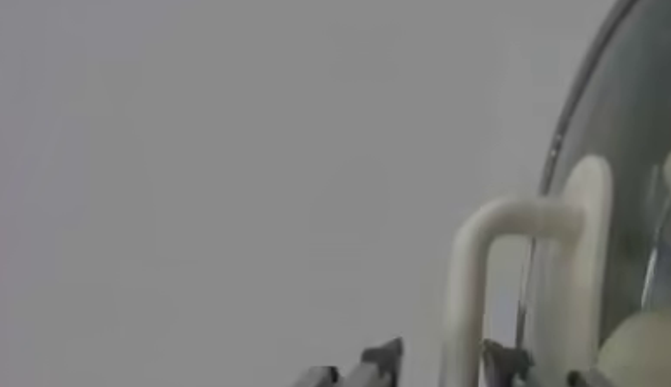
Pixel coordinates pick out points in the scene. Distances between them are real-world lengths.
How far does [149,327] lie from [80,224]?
10.6 cm

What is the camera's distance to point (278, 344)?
0.498 m

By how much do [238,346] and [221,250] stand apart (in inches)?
3.28

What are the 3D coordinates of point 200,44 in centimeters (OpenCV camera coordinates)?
(-12.1, -13.6, 55.4)

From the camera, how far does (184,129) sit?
538mm

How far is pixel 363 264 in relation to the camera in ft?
1.671

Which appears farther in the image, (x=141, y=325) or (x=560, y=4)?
(x=560, y=4)

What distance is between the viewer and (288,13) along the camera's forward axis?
21.98 inches

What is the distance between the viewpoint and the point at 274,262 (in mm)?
512

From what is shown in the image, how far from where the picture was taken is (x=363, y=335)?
49.7cm

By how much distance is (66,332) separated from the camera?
0.505 metres

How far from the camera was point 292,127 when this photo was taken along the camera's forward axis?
535mm

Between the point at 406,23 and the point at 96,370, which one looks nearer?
the point at 96,370

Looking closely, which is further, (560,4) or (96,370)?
(560,4)

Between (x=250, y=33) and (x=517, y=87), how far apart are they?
0.256 meters

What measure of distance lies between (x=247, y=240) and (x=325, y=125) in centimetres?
12.4

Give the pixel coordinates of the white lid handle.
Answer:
[472,285]

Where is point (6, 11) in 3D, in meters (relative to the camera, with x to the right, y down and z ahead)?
(-0.293, -0.163, 0.571)
